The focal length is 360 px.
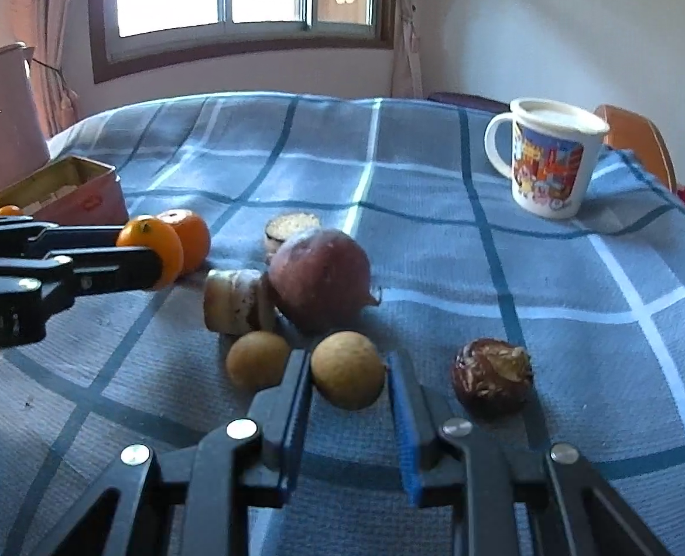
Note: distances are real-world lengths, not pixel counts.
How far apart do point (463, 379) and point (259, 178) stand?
0.895 feet

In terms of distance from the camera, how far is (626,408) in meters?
0.133

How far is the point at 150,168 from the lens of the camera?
0.369m

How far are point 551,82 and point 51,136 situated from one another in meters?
2.618

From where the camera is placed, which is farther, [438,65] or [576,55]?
[438,65]

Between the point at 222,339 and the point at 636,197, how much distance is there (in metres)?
0.374

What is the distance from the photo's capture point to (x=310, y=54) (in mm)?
1609

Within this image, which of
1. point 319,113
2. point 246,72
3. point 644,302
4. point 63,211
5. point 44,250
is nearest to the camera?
point 44,250

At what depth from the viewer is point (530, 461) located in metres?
0.067

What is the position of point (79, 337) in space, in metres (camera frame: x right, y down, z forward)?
(-0.152, 0.036, 0.165)

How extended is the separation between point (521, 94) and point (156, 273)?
2.547 meters

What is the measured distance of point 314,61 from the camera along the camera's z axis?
65.12 inches

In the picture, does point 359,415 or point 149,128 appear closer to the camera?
point 359,415

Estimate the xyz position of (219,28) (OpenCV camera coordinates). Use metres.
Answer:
(-0.544, -1.085, 1.220)

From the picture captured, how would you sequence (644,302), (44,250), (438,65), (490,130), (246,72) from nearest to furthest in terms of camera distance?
(44,250) < (644,302) < (490,130) < (246,72) < (438,65)

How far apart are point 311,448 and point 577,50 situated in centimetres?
253.0

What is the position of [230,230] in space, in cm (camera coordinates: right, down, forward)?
(-8.5, -3.5, 26.2)

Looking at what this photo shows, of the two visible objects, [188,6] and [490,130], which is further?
[188,6]

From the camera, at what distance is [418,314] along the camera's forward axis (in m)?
0.192

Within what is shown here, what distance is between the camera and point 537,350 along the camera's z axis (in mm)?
171

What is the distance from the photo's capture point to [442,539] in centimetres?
10.0

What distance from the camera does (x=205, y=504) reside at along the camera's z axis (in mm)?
54

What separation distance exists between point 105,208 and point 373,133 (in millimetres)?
290
